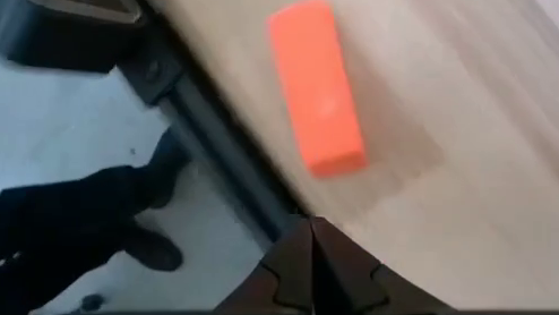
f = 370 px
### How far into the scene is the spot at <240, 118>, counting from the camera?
I'd say 15.1 centimeters.

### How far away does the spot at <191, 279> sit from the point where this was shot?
Looks like 113.9 centimeters.

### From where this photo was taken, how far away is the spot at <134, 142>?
Approximately 117.0 centimeters.

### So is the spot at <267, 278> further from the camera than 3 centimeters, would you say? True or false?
true

